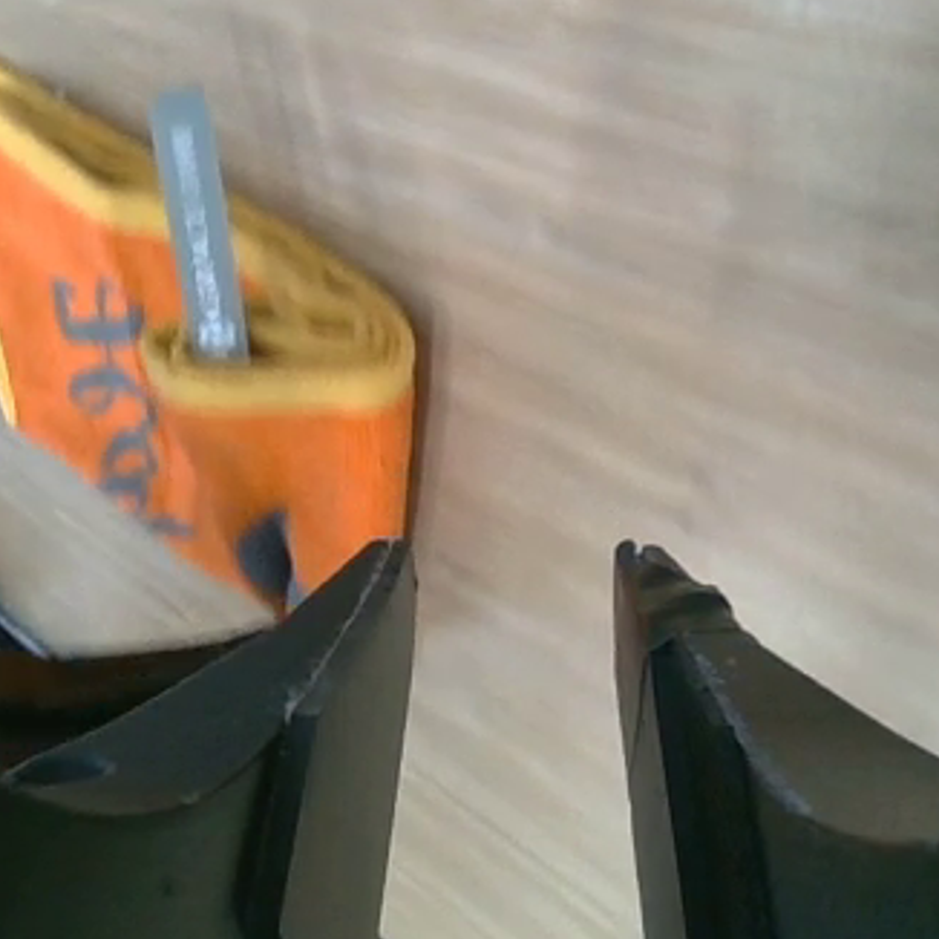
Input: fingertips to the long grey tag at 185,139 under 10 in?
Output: Yes.
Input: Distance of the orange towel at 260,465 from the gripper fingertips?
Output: 12.6 cm.
